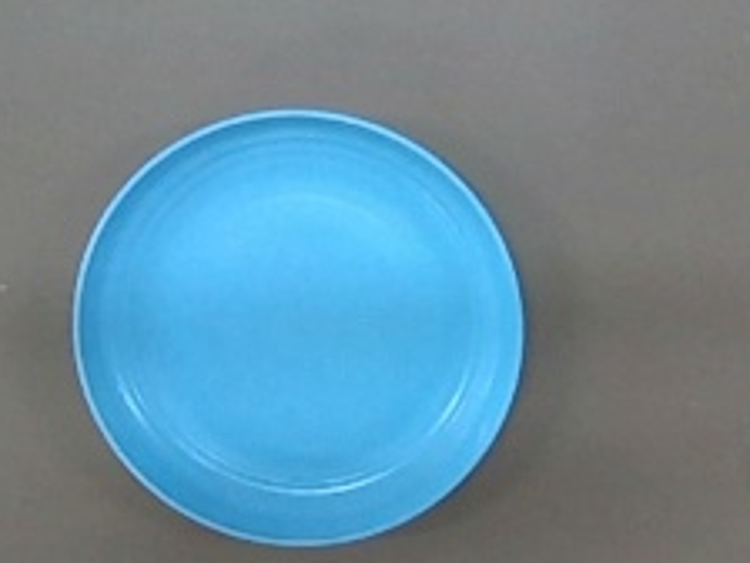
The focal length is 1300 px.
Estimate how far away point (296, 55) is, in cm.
57.4
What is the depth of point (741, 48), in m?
0.575
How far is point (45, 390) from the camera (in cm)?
60.4
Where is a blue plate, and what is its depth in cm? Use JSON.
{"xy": [296, 286], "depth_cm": 58.9}
